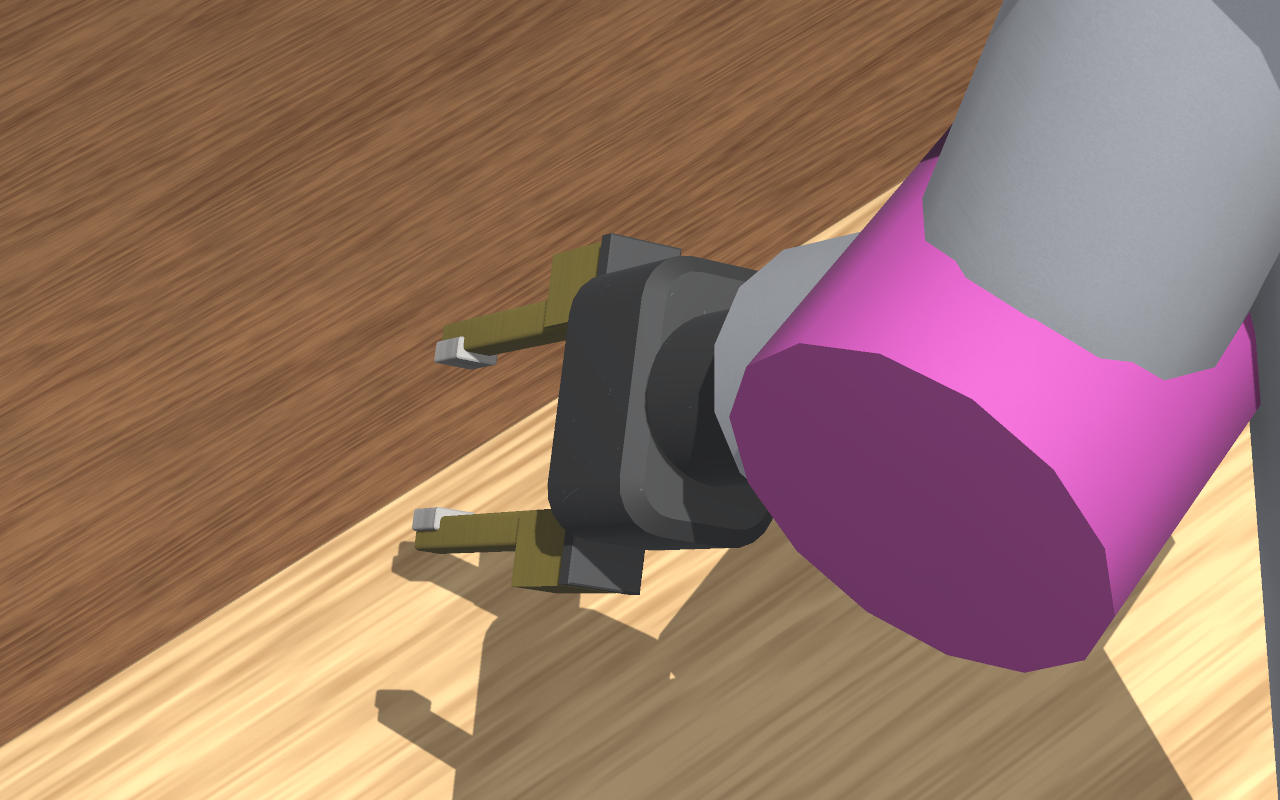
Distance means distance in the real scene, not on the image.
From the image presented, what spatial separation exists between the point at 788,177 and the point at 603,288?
55.73 inches

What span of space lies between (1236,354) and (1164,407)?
22 millimetres

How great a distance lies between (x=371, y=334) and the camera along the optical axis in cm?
192.8

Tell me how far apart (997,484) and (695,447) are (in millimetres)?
136

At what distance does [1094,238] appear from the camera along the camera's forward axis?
42.0cm

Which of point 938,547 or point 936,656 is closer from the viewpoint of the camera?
point 938,547

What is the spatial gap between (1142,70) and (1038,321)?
55 millimetres

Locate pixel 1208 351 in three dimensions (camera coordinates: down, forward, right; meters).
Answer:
(-0.009, 0.444, 0.100)

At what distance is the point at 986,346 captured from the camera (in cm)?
43.1

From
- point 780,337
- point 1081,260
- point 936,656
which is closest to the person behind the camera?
point 1081,260

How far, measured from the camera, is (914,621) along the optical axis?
485mm

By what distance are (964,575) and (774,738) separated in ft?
1.55

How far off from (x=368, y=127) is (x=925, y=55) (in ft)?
1.51

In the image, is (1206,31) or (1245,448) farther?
(1245,448)

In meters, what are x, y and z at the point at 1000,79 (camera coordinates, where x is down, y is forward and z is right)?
(-0.053, 0.423, 0.060)

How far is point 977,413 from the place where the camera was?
1.398 feet

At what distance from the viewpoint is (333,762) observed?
92.8cm

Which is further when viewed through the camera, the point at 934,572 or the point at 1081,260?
the point at 934,572

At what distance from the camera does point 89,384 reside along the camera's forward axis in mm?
1911

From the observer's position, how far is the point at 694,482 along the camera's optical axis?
584mm

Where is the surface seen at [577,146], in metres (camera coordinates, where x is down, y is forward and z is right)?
(-0.204, 2.042, -0.050)

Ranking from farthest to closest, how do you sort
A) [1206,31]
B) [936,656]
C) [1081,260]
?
[936,656]
[1081,260]
[1206,31]

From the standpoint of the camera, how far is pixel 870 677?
37.00 inches
